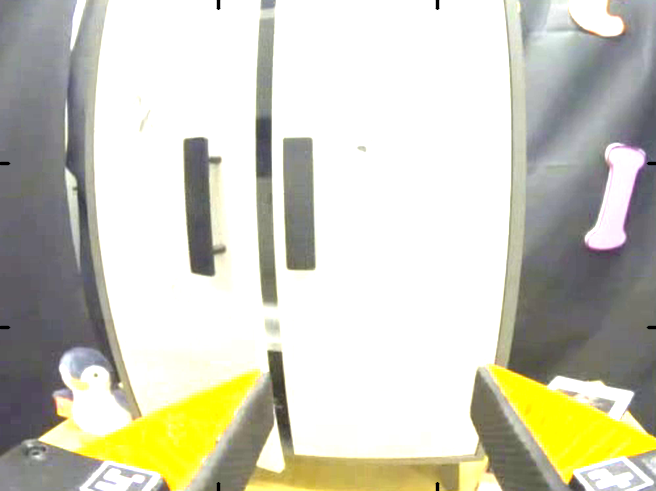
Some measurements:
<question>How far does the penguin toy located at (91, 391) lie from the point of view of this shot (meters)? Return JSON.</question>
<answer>{"value_m": 0.63}</answer>
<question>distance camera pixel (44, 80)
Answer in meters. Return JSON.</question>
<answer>{"value_m": 0.91}</answer>
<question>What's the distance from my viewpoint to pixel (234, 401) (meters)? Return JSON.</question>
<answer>{"value_m": 0.13}</answer>
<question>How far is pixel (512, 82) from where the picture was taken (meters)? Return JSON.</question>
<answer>{"value_m": 0.38}</answer>
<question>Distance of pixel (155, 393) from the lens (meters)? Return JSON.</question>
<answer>{"value_m": 0.49}</answer>
